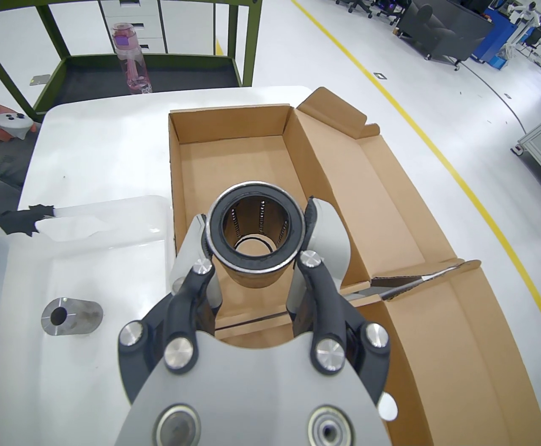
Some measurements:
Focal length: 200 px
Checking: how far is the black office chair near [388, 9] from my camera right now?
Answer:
311.9 cm
